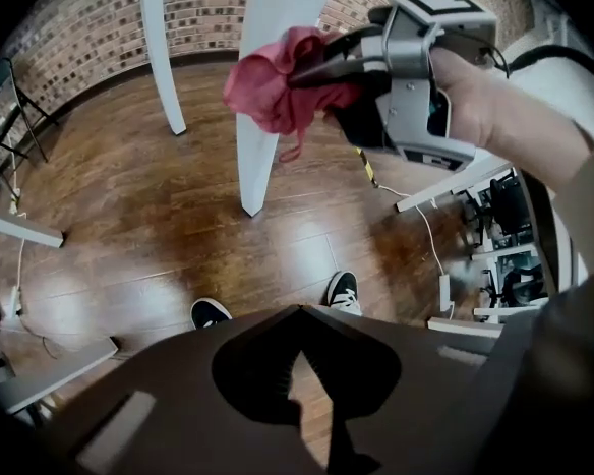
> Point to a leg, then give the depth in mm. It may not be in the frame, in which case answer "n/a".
259,150, 238 mm
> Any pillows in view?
no
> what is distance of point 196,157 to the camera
I'd say 493 mm.
